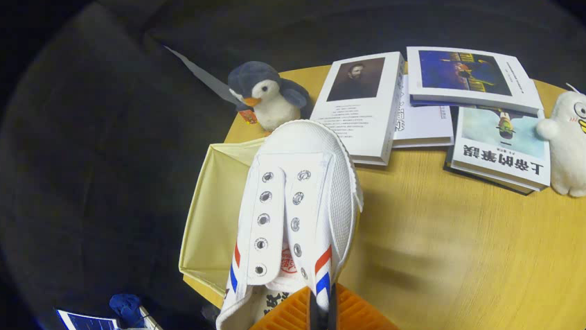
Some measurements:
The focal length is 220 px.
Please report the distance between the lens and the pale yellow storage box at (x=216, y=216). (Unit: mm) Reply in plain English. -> Looking through the camera, the pale yellow storage box at (x=216, y=216) is about 432 millimetres away.
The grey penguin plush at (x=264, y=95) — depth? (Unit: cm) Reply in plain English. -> The camera sees the grey penguin plush at (x=264, y=95) at a depth of 42.1 centimetres.
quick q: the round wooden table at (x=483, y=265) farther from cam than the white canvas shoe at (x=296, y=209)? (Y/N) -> Y
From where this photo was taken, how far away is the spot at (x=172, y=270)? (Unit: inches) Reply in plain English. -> The spot at (x=172, y=270) is at a depth of 38.3 inches.
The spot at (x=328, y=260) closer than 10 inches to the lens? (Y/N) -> Y
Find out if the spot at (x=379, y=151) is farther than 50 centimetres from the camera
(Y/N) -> N
